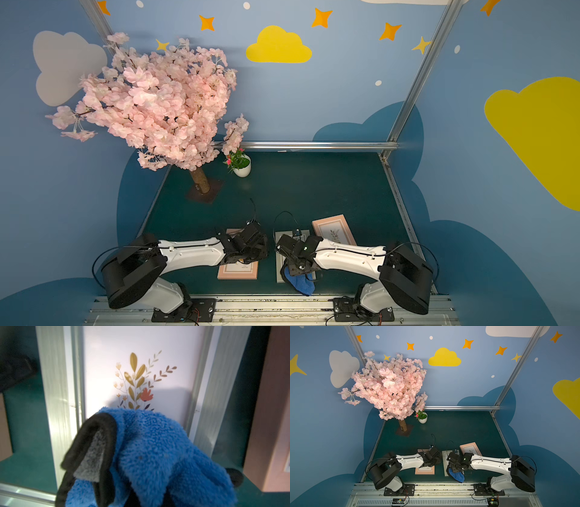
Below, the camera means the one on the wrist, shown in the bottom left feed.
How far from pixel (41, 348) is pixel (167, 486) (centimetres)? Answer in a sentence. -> Pixel (41, 348) lies at a distance from pixel (167, 486) of about 15.1 centimetres.
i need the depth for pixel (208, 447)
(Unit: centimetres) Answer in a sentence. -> Relative to the camera, pixel (208, 447) sits at a depth of 11.1 centimetres.
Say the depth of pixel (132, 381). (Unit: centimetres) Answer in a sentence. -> The z-distance from the camera to pixel (132, 381) is 9.6 centimetres.
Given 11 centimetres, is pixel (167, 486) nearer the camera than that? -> yep
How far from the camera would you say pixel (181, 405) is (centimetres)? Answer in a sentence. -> Seen from the camera, pixel (181, 405) lies at a depth of 10.0 centimetres.
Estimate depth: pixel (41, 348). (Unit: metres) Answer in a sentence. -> The z-distance from the camera to pixel (41, 348) is 0.092 metres.
